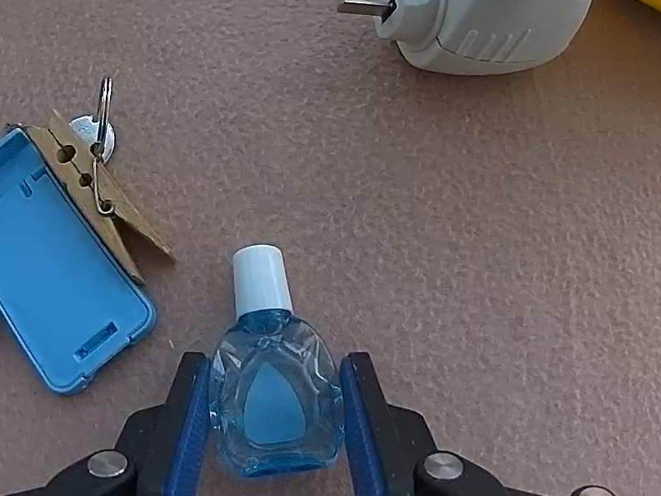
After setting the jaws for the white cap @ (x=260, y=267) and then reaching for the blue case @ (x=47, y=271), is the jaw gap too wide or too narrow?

Too narrow

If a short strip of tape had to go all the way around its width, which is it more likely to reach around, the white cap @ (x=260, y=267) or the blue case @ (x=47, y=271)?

The white cap

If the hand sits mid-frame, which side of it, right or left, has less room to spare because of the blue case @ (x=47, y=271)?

Left

